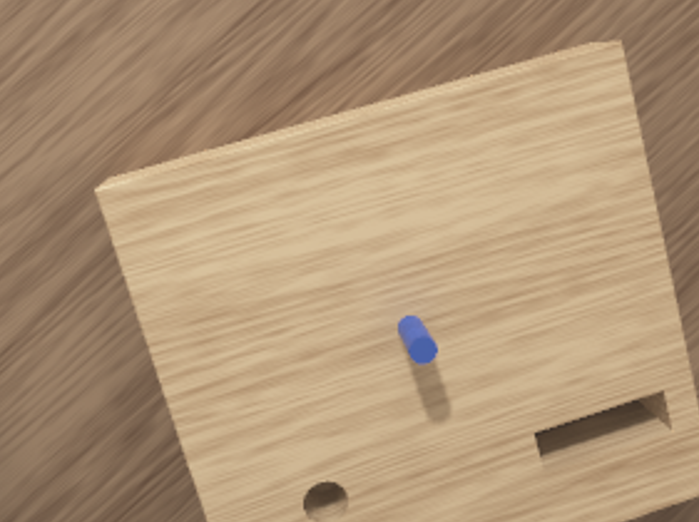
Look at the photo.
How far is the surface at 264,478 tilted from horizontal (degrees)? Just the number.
0
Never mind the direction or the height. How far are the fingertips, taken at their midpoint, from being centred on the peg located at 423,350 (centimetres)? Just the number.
4.8
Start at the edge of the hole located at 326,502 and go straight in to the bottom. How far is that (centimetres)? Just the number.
2.4
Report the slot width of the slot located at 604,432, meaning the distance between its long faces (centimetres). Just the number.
1.7
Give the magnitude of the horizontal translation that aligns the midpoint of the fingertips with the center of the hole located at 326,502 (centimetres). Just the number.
9.9
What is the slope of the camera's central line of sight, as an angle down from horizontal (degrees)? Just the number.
76
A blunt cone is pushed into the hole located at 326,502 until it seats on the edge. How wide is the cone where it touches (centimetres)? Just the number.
1.6
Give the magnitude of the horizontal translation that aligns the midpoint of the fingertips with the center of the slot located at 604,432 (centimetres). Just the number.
13.2
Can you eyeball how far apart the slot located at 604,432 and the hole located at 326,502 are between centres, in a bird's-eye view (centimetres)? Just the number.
10.5
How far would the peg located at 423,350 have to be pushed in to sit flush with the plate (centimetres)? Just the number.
2.4
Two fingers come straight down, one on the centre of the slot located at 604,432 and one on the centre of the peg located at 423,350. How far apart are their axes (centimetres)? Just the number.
8.5
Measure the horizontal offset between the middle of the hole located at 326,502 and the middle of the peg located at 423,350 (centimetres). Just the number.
7.0
